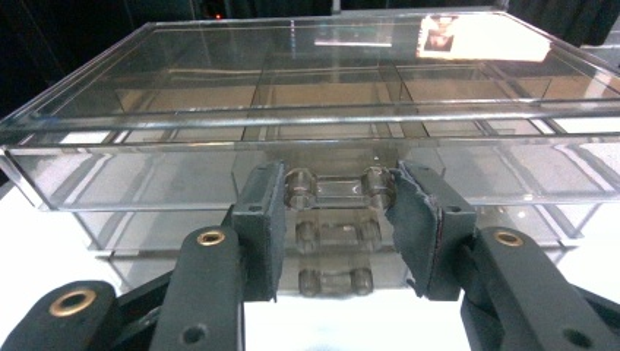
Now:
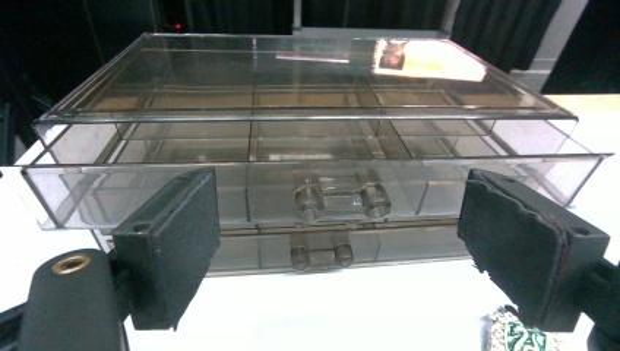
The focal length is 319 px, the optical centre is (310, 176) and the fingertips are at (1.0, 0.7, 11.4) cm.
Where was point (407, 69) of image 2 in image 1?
[455, 51]
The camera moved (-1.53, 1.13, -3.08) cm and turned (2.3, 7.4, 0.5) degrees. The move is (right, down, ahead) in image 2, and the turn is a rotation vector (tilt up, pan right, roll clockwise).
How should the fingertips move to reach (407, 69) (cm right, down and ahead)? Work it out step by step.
In image 1: (455, 51)
Lens distortion: small
Without the rotation = (455, 51) rotated by (-2.3, -7.4, -0.5) degrees = (405, 70)
Parallax in x = 405 - 407 = -2 px, too small to triangulate
Estimated depth ~ 23.8 cm
Right of the camera = (x - centre x) * depth / focal length = (407 - 310) * 23.8 / 319 = 7.2 cm
Down from the camera = (y - centre y) * depth / focal length = (69 - 176) * 23.8 / 319 = -8.0 cm
Offset = (right, down, depth) - fingertips = (7.2, -8.0, 23.8) - (1.0, 0.7, 11.4) = (6.2, -8.7, 12.4) cm
Would the fingertips close on that exact spot? no
